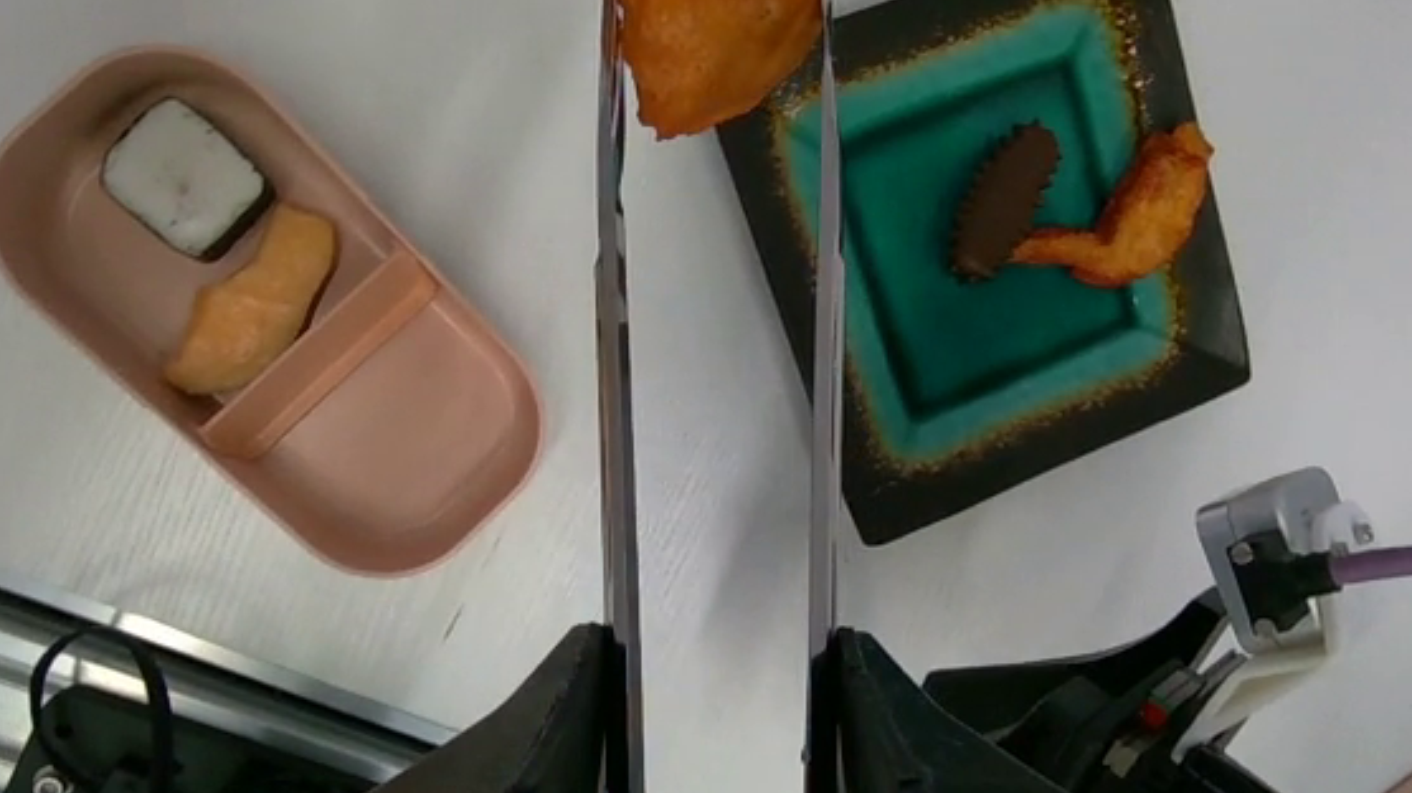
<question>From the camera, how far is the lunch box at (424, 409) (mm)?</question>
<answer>The lunch box at (424, 409) sits about 384 mm away.</answer>
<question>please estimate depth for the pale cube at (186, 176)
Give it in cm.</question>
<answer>I'd say 32.8 cm.</answer>
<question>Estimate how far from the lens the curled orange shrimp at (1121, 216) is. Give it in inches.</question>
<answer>It's roughly 16.8 in from the lens.</answer>
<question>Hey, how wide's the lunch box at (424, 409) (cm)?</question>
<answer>About 10.5 cm across.</answer>
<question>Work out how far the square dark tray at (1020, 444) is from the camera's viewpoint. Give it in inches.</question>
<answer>That's 17.3 in.</answer>
